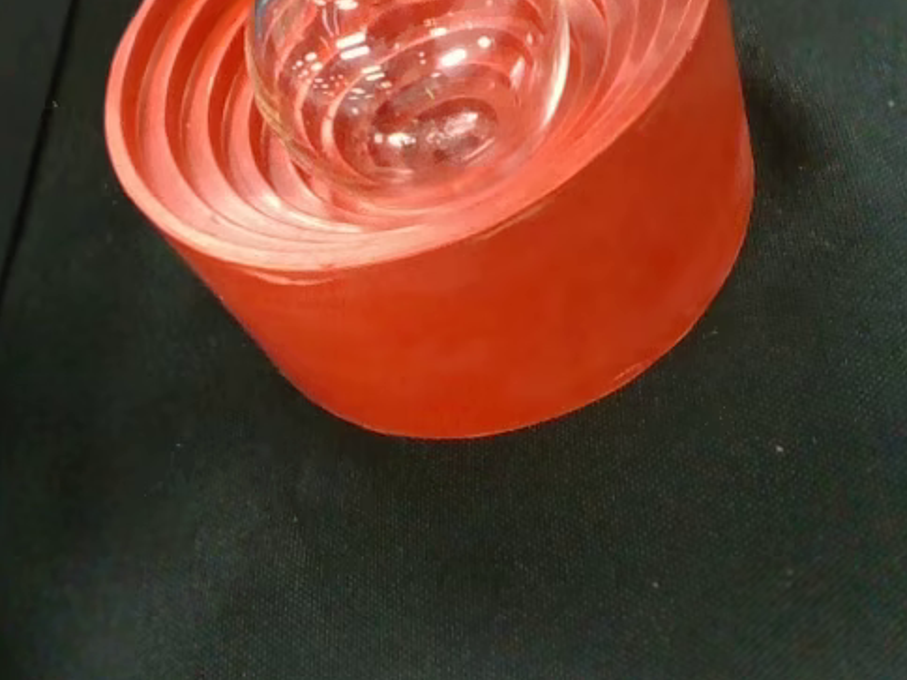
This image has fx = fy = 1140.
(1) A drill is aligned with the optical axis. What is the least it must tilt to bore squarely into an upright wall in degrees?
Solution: 54
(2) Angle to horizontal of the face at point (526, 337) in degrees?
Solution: 90
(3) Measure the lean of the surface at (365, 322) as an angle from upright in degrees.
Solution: 1
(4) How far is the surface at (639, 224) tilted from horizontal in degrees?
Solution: 89
